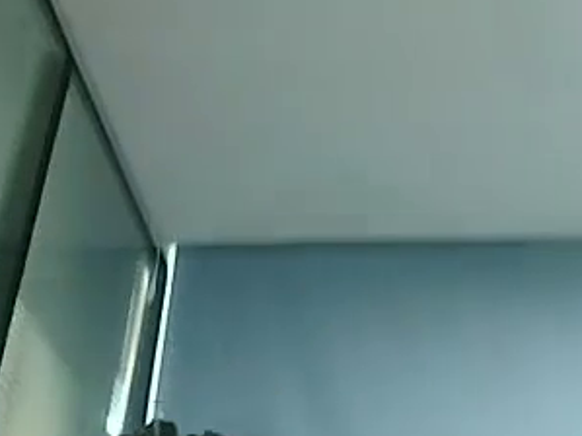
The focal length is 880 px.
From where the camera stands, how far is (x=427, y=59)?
5.957 feet

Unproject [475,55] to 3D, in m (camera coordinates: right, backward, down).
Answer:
(0.363, -1.811, -0.317)

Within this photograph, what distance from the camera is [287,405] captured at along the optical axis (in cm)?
221.1

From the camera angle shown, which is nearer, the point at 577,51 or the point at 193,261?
the point at 577,51

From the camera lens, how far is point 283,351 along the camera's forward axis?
2271 mm

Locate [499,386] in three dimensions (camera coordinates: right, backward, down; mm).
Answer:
(524, -2218, 424)

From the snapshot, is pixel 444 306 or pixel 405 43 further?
pixel 444 306

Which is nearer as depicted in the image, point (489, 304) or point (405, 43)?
point (405, 43)

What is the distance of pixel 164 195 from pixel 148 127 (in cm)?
25.5

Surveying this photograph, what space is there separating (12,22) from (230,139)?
575 mm

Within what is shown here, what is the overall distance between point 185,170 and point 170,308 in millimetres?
420

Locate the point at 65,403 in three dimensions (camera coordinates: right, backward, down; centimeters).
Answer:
(-46.9, -177.1, 38.5)

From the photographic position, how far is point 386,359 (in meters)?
2.257

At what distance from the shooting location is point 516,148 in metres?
2.041

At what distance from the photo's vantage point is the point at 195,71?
6.047ft

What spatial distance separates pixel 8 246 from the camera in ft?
5.176

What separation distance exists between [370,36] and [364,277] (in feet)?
2.573

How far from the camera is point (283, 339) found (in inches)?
89.94

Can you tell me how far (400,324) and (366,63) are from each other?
0.764 metres

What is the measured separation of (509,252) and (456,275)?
157 mm

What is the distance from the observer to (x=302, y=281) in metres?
2.357
